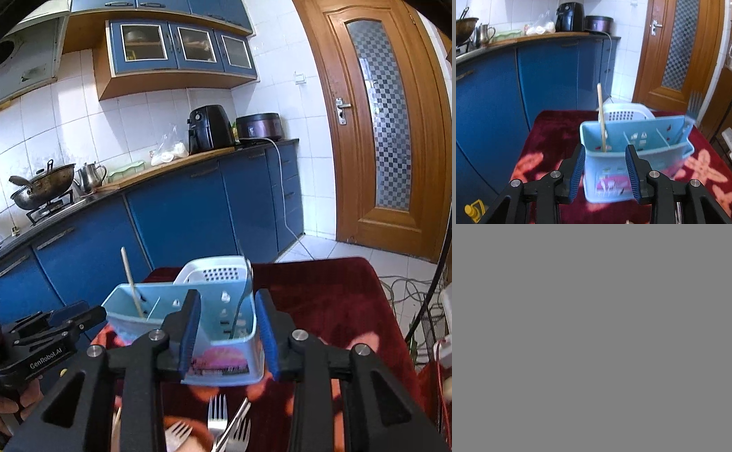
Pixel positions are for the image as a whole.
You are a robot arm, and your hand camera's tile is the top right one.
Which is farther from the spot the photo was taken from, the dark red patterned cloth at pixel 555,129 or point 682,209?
the dark red patterned cloth at pixel 555,129
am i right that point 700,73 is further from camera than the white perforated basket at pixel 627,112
yes
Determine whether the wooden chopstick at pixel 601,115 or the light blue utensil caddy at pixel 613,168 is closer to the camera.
the light blue utensil caddy
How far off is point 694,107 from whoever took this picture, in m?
around 0.188 m
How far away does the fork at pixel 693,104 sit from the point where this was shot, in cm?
around 19.0 cm
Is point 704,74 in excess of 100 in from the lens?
no
